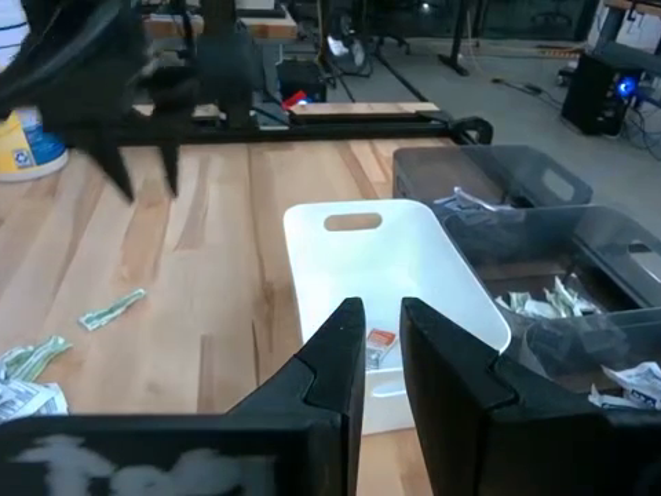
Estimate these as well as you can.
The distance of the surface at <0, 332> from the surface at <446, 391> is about 42.9 centimeters.
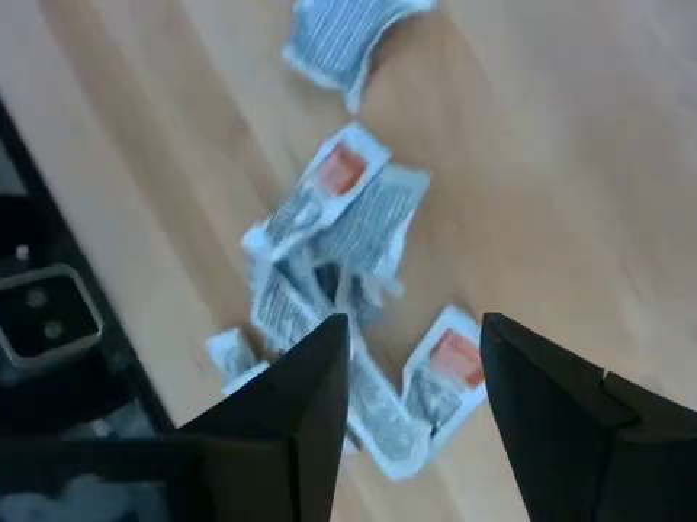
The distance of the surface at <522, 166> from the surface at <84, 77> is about 21.6 centimeters.
